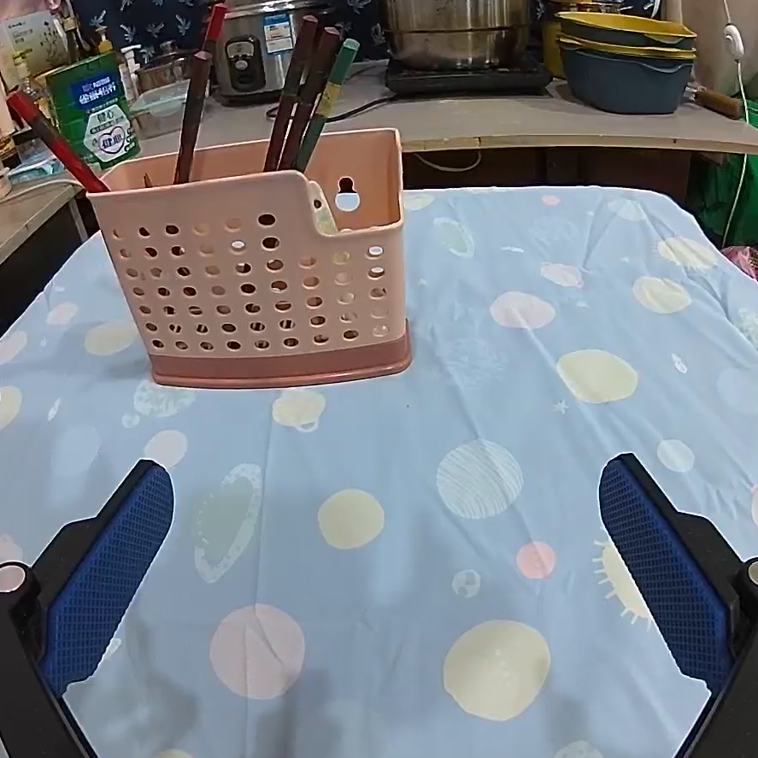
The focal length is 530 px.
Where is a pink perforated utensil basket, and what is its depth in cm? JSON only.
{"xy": [235, 288], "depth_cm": 30.4}
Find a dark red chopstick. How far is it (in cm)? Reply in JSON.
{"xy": [21, 103], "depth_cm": 21.9}
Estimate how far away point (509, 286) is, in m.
0.41
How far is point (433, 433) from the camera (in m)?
0.30
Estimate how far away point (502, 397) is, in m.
0.32
